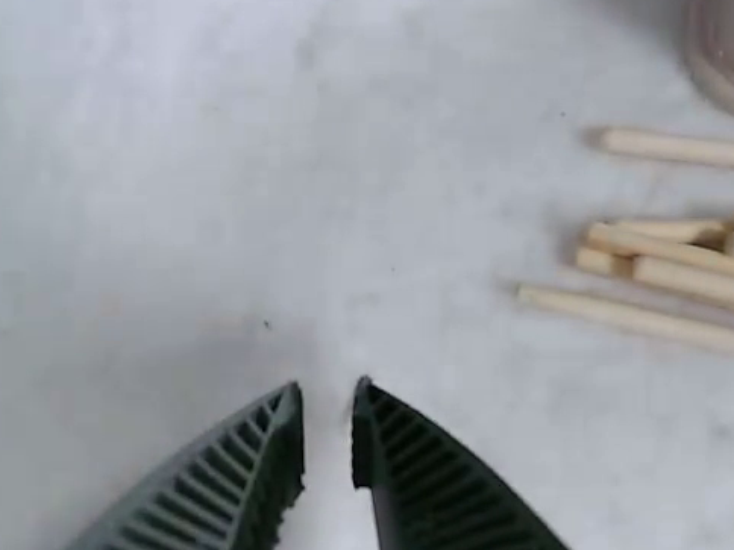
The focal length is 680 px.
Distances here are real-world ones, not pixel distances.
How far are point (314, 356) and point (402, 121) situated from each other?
2.26 inches

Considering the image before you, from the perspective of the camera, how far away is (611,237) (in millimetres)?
148

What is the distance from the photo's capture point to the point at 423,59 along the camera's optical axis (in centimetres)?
16.1

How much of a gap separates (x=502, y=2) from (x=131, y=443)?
130 millimetres

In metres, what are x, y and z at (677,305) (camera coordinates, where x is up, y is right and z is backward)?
(-0.006, 0.065, -0.148)

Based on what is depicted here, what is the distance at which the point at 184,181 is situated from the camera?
0.154m

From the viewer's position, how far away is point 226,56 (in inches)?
6.35

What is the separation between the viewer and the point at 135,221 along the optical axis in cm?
15.2

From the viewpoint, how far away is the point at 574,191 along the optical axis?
0.153m

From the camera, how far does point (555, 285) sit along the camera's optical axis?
148 millimetres

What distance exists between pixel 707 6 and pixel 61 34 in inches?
6.01

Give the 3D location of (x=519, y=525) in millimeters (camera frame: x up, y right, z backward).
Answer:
(-33, 20, -92)

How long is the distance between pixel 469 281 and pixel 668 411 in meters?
0.047

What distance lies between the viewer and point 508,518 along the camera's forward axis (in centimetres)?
9.3

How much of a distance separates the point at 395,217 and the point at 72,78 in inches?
3.29

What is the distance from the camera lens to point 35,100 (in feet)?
0.521

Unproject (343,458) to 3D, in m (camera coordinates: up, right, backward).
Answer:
(-0.037, -0.005, -0.140)

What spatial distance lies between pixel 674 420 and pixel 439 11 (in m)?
0.105
